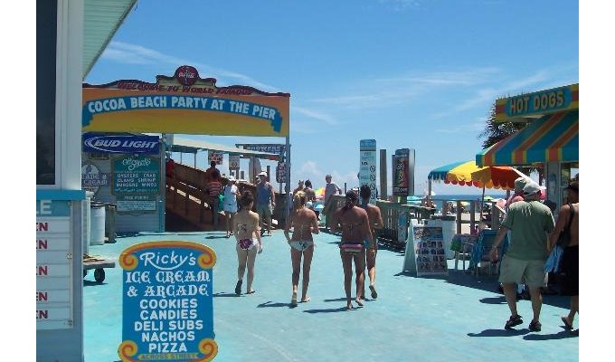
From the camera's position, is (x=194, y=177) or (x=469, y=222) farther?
(x=194, y=177)

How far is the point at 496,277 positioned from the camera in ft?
39.9

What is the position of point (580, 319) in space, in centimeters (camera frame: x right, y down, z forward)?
(222, 112, 568)

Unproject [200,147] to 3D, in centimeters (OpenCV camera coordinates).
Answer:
(-359, -114, 2339)

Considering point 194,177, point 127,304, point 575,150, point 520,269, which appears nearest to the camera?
point 127,304

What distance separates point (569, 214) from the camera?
782 cm

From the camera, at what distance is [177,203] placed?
22.6 m

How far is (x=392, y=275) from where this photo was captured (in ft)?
40.7

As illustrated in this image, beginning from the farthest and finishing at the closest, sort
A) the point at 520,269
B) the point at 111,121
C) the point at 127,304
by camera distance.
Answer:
the point at 111,121 > the point at 520,269 > the point at 127,304

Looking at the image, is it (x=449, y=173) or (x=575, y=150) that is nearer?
(x=575, y=150)

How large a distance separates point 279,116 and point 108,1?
1311cm

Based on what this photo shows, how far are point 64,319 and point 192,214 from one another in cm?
1639

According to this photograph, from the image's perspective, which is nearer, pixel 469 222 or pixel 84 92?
pixel 469 222

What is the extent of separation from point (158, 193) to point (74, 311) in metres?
14.2

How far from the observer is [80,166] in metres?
5.97

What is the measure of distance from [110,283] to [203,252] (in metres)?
6.03

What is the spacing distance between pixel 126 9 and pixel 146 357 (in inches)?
161

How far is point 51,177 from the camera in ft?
19.2

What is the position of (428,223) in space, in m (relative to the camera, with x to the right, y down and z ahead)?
(2.27, 0.79, 13.12)

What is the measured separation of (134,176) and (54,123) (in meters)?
14.1

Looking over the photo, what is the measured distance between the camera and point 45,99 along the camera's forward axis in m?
5.80

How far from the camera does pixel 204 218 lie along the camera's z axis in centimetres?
2200

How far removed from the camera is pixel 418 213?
15453 mm
